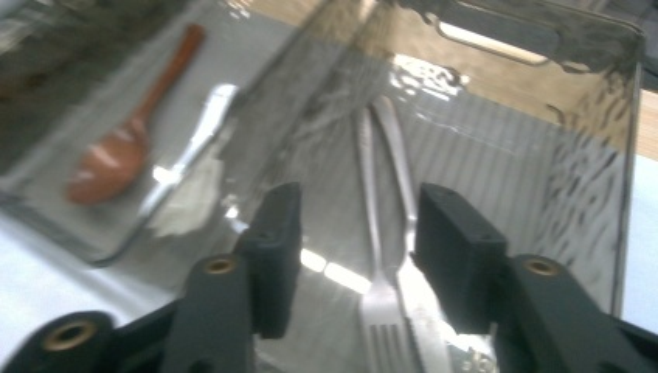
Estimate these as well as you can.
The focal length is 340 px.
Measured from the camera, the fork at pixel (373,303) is 19.9 centimetres away.
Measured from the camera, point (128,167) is 22.2 centimetres away.
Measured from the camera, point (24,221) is 22.4 centimetres away.
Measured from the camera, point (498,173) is 23.9 centimetres away.
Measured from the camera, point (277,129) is 22.5 centimetres away.
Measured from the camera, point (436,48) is 27.4 centimetres away.
